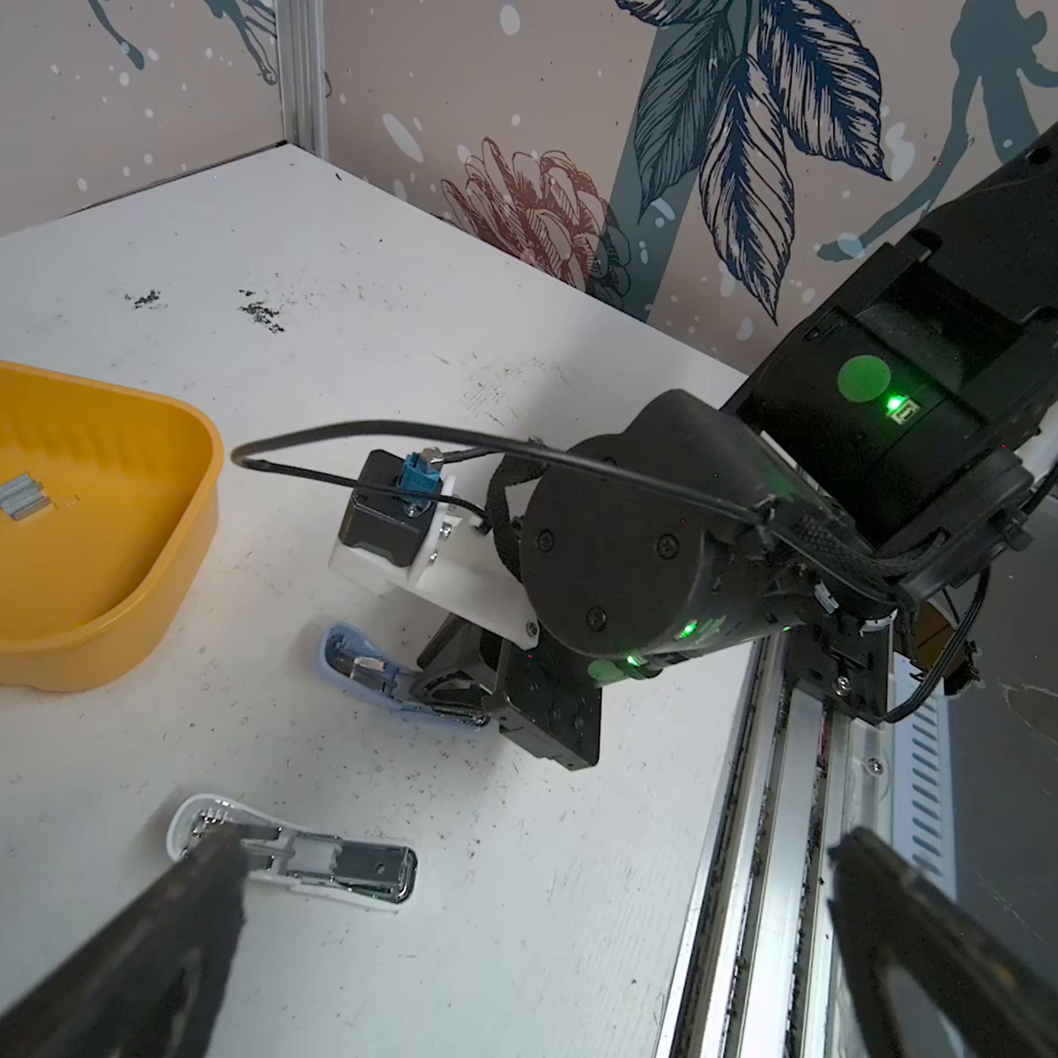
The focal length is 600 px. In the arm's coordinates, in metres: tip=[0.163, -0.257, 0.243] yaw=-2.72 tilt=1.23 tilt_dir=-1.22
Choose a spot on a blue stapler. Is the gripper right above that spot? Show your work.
Blue stapler: at (365, 674)
Spot straight below the gripper: (421, 1027)
Error right in the image ≈ -0.049 m
Error up in the image ≈ 0.136 m
Image right, in the arm's axes = (cos(yaw), sin(yaw)) = (cos(-2.72), sin(-2.72)) = (-0.912, -0.409)
Image up, in the arm's axes = (-sin(yaw), cos(yaw)) = (0.409, -0.912)
Move = error right * image right + error up * image up = -0.049 * (-0.912, -0.409) + 0.136 * (0.409, -0.912) = (0.100, -0.104) m
Goal = tip + move = (0.163, -0.257) + (0.100, -0.104) = (0.263, -0.361) m
Distance to move = sqrt(0.100^2 + (-0.104)^2) = 0.144 m
Lined up (within 0.02 m)? 0.144 >= 0.02, so no
